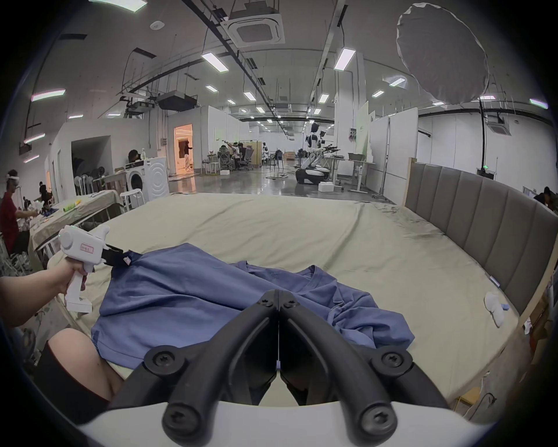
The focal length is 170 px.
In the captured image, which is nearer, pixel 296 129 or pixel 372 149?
pixel 372 149

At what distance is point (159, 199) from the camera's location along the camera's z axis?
1071 mm

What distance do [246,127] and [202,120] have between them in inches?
88.90

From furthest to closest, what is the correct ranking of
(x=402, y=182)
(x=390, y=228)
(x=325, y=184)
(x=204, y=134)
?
(x=204, y=134)
(x=325, y=184)
(x=402, y=182)
(x=390, y=228)

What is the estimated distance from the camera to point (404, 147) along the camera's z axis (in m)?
2.104

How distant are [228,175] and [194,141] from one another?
9.716ft

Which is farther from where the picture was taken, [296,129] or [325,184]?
[296,129]

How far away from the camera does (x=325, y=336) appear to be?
7.2 cm

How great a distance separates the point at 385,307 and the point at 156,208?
1218 mm

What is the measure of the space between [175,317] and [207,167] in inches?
278.40

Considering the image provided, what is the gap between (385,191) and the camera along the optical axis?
2.965m

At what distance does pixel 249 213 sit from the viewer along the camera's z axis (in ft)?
2.597

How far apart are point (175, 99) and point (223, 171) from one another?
3824 mm

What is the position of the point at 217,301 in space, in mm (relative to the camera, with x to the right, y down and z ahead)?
(-119, 151, 284)

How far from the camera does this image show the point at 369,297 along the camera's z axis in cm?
27.9

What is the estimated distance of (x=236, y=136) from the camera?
7.508 metres

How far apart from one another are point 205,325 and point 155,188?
2.984 meters

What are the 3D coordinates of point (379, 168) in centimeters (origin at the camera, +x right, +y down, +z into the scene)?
(224.1, -122.2, 311.5)

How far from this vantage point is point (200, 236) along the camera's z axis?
55.4 cm

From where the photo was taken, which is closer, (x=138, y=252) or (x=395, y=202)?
(x=138, y=252)

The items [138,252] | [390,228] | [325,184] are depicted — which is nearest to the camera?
[138,252]

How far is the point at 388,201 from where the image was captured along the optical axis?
2847 millimetres

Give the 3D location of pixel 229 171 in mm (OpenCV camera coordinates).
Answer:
(-1850, -1956, 5783)
